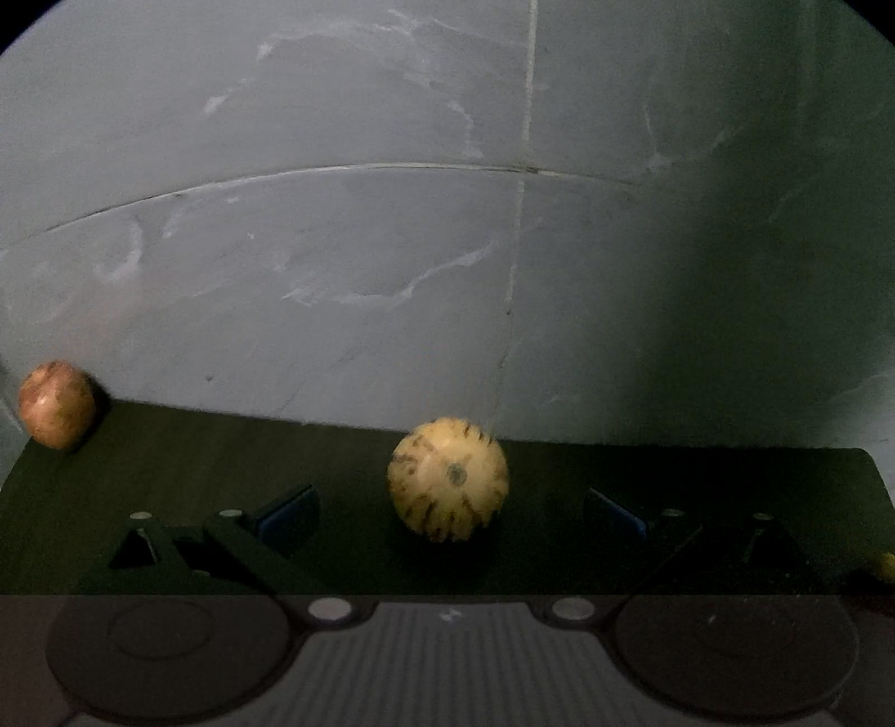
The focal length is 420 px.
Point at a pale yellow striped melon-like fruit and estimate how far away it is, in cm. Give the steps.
Pixel: (448, 480)
Edges: (398, 444), (494, 516)
Apparent size = sqrt((494 - 398)^2 + (516 - 444)^2) = 120 px
True size: about 4.9 cm
Distance from the camera = focal length * true size / apparent size = 420 * 4.9 / 120 = 17.1 cm
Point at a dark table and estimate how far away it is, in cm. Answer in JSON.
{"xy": [700, 476], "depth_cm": 21.1}
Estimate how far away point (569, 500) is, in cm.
20.3
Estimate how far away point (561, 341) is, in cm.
18.9
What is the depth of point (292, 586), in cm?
6.8
